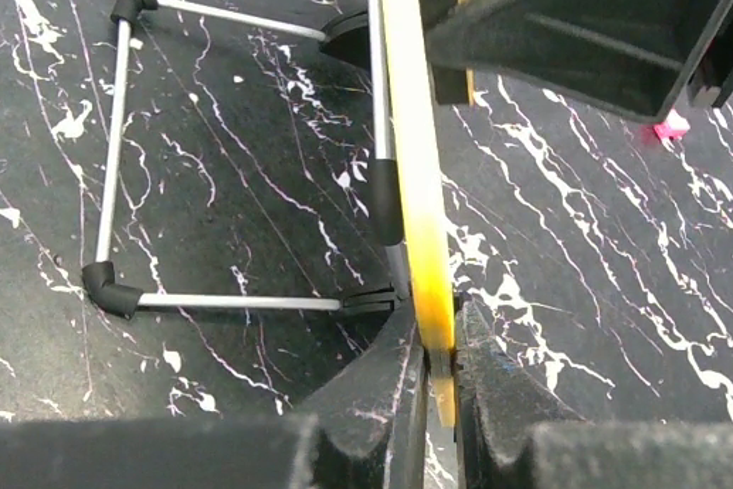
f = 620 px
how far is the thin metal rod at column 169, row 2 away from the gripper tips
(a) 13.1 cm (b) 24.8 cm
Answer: b
